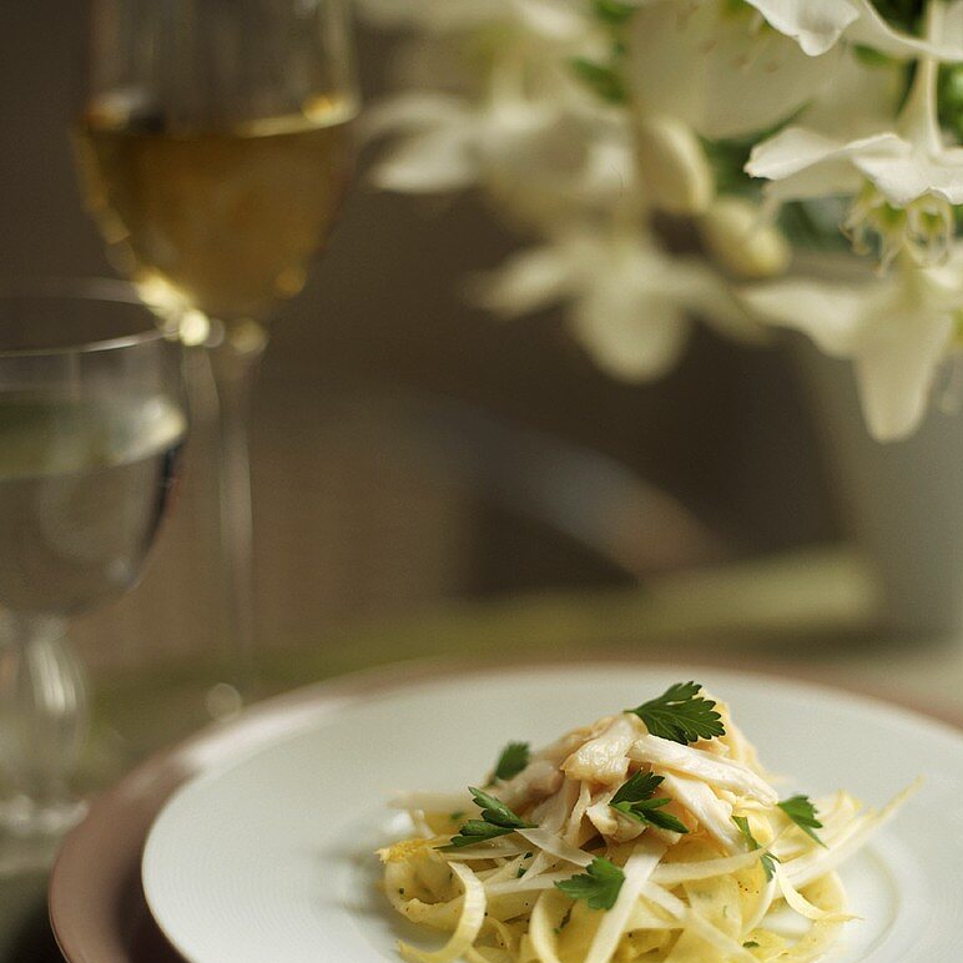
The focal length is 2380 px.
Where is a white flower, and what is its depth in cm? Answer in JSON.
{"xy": [619, 297], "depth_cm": 71.6}
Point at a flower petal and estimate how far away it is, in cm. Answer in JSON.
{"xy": [818, 309], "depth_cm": 59.9}
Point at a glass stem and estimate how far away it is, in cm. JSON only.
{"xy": [237, 490], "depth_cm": 67.1}
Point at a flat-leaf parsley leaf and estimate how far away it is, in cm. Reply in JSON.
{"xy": [681, 714], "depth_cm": 51.9}
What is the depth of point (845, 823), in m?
0.525
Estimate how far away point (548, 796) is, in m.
0.517
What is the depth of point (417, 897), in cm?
50.9
